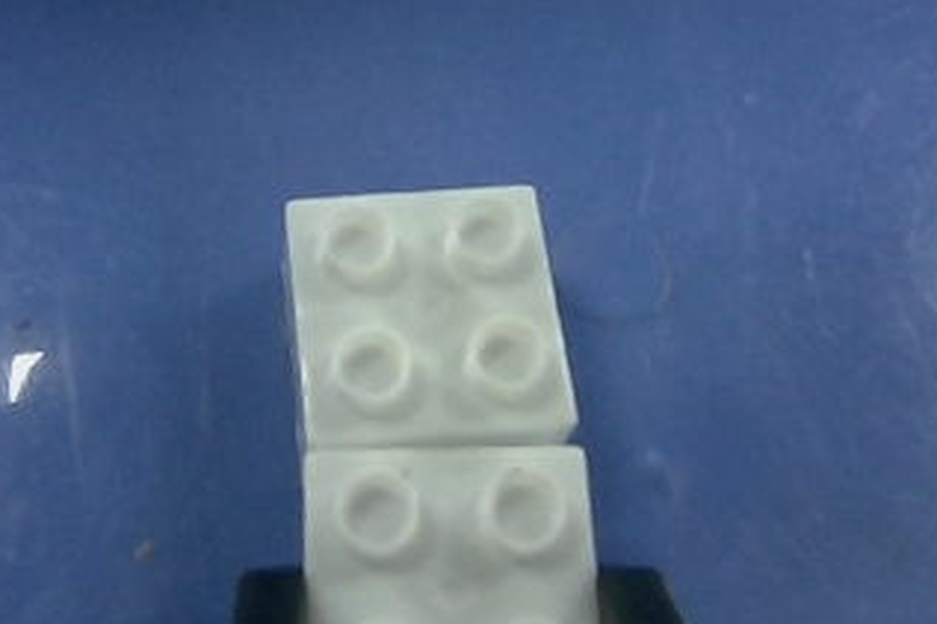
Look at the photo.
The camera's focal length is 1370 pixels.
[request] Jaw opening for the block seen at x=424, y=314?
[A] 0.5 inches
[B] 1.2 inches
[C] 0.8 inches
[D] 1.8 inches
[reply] B
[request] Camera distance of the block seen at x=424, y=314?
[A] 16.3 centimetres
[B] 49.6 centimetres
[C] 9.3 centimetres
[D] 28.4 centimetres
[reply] A
